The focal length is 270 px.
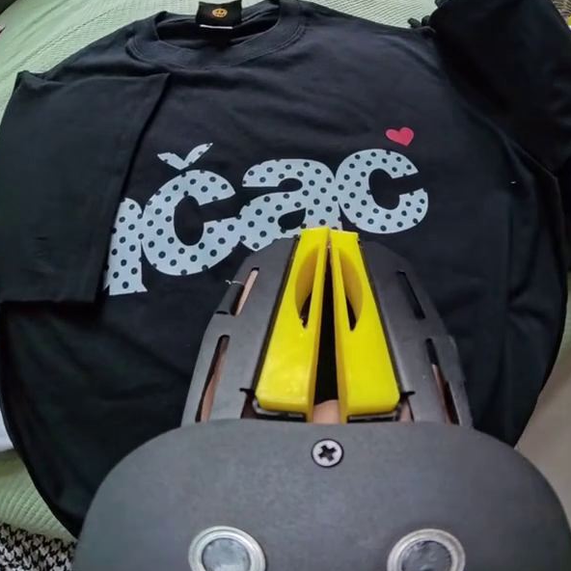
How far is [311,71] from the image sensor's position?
19.3cm

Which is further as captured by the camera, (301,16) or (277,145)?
(301,16)

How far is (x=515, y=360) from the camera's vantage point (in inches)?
5.77

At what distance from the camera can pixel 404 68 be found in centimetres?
19.6

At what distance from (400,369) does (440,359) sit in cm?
1.3

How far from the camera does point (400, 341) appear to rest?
7.4cm

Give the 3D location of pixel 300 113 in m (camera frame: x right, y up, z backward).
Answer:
(0.008, 0.133, -0.184)

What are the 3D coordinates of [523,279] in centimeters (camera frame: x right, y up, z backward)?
(17.9, -0.1, -15.5)

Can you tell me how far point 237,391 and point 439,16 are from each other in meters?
0.39

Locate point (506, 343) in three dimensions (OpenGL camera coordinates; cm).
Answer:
(15.3, -4.8, -14.9)

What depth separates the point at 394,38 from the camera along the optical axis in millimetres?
208

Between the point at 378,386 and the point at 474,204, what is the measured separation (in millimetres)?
181

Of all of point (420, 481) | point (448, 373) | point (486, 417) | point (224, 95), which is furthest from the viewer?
point (224, 95)

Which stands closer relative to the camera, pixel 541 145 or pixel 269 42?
pixel 541 145

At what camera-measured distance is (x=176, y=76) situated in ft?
0.60

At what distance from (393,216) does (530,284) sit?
12.5 centimetres

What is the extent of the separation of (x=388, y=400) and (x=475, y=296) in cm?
13.9

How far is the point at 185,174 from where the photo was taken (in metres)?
0.17

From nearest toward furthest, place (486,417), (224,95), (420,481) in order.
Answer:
(420,481)
(486,417)
(224,95)

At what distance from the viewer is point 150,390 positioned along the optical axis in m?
0.15

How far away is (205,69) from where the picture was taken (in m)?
0.19

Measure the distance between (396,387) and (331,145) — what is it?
0.570ft

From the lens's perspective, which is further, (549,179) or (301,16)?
(301,16)
